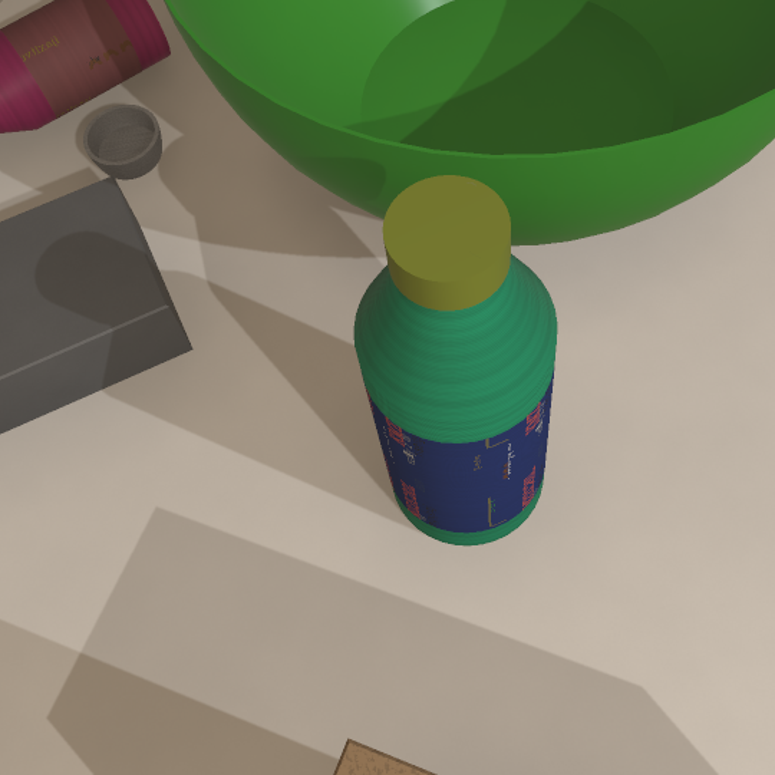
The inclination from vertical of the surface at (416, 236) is 90 degrees.
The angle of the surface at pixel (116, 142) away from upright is 90 degrees.
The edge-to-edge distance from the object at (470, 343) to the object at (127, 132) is 17 cm.
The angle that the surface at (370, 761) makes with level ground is 1 degree.
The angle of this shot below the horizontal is 63 degrees.
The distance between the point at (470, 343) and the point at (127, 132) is 27 cm.
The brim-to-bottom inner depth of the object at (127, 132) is 1 cm.
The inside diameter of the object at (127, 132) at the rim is 3 cm.
